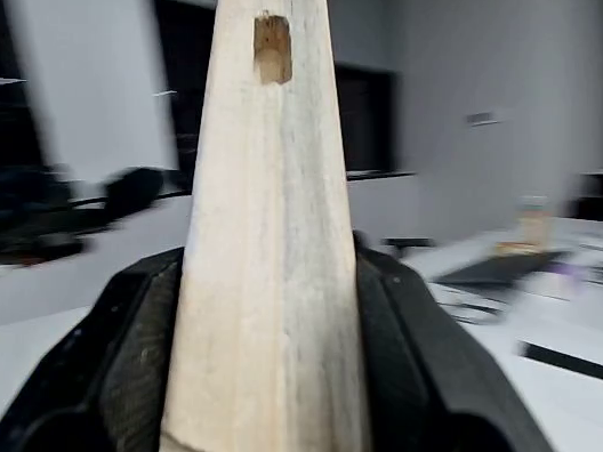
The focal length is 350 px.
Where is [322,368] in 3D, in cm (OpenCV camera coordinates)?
(0.4, 2.8, 6.8)

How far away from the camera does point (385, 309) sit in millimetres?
64

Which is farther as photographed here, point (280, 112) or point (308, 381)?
point (280, 112)

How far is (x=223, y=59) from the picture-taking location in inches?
3.81

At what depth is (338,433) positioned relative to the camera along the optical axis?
63mm

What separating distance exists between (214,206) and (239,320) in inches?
1.09

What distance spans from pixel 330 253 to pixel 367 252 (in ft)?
0.039

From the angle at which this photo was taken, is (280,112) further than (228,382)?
Yes

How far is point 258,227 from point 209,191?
0.016 meters

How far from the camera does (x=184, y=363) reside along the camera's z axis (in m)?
0.067

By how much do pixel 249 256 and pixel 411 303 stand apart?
3.5 cm

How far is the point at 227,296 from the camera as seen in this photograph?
72 mm

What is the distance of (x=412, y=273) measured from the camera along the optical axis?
7.2cm

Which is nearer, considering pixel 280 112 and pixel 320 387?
pixel 320 387

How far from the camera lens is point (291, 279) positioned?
75 millimetres

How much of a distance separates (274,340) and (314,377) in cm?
1.0

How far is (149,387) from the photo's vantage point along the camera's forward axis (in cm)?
6.1

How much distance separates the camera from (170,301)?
0.073 meters

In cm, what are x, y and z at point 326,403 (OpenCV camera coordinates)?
(0.5, 3.3, 6.5)

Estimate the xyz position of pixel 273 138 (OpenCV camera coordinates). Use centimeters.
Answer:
(-0.7, -2.2, 8.9)

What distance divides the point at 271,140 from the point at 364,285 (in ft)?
0.141
